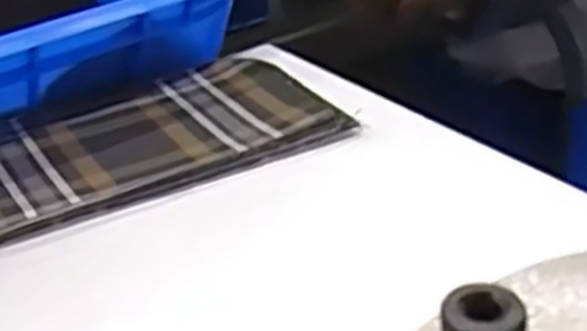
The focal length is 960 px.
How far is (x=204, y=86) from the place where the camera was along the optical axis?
71.0 centimetres

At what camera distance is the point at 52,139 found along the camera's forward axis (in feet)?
2.150

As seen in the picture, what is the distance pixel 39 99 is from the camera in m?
0.712

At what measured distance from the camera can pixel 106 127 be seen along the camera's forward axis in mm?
669

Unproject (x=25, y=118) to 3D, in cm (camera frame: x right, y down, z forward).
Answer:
(-19.5, -3.4, 69.2)

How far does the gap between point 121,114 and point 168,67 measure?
0.108 meters

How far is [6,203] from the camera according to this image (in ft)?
1.898

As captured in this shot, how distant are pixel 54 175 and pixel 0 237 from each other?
6.6cm

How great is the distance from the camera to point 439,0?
1.000m

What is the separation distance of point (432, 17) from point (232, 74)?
35.5 cm

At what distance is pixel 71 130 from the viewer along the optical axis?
66.8cm

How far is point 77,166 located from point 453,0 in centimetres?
52.1

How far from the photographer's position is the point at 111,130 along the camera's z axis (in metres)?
0.659

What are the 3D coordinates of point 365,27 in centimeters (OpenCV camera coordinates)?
(7.6, -14.6, 100.9)

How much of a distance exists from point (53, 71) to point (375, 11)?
0.408m

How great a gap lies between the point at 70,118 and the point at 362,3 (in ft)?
1.352

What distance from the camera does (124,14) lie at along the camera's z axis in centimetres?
69.1

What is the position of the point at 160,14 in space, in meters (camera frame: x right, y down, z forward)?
(-0.101, -0.115, 0.723)
